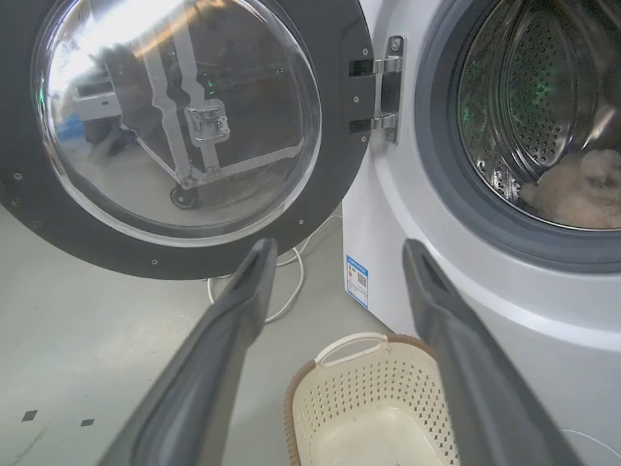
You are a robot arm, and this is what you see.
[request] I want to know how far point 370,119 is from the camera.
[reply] 43.9 cm
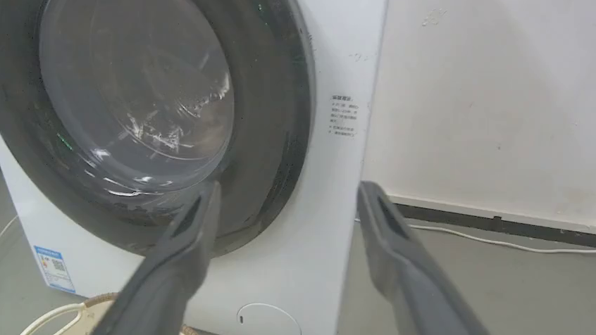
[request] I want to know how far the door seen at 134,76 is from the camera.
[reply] 47.9 cm
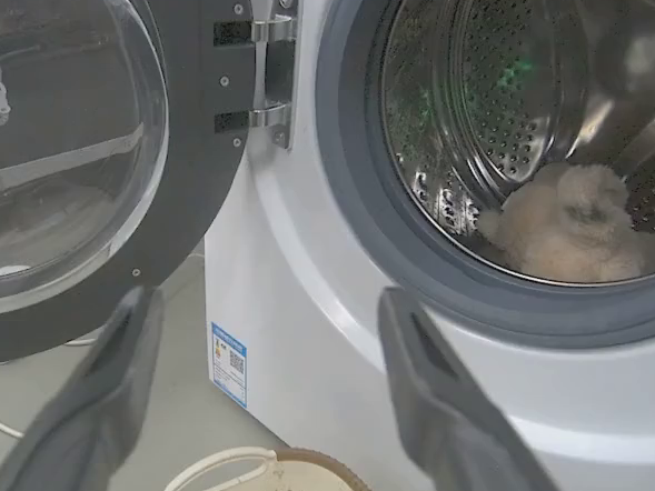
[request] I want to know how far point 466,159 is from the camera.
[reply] 80.6 cm
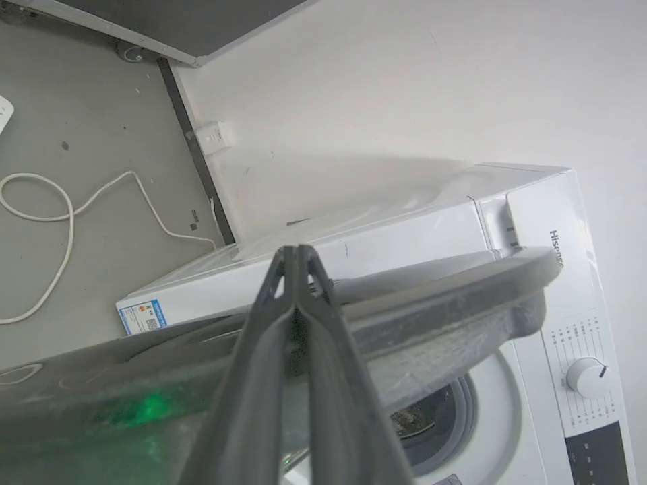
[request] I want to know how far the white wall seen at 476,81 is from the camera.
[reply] 96.9 cm
